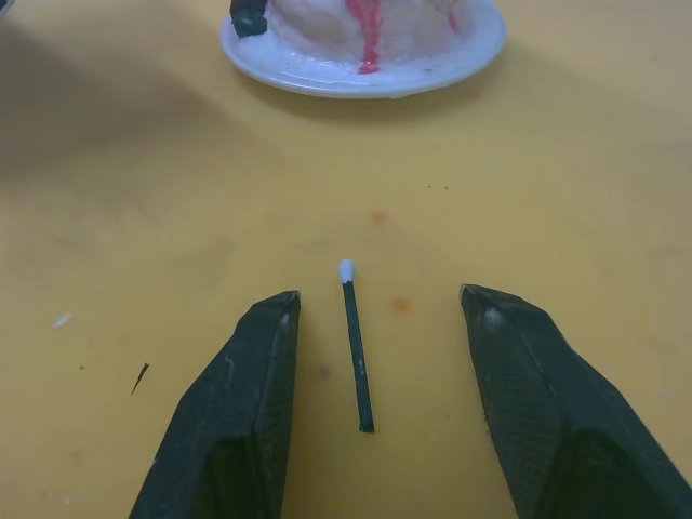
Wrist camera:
[request] How far does the black match at (356,347) sit from the spot at (358,129)?
[reply] 88 millimeters
[request] The spot at (358,129) or the black match at (356,347), farther from camera?
[reply] The spot at (358,129)
[request] how far away is the spot at (234,369) from the camera in this shot
[reply] 69 millimeters
[request] depth from camera for the spot at (258,348)
[reply] 72 millimeters
[request] how far is the spot at (549,413) from the spot at (325,95) in real life
[reply] 128 millimeters
[request] Now determine: the spot at (549,413) or the spot at (303,482), which is farther from the camera?
[reply] The spot at (303,482)
